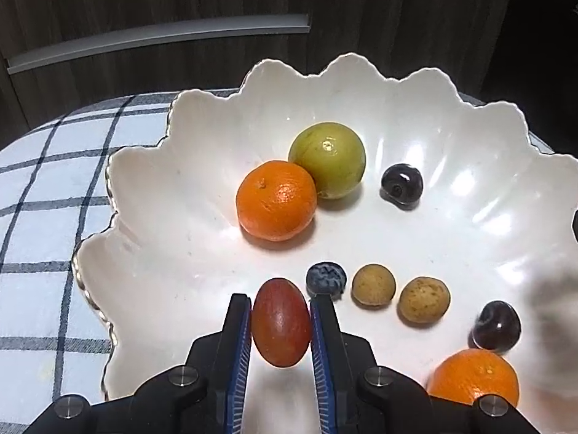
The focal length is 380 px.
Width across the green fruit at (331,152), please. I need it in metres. 0.045 m
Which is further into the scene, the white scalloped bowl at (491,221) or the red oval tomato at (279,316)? the white scalloped bowl
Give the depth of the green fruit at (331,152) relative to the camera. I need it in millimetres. 214 mm
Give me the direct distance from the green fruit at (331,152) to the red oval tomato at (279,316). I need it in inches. 4.9 in
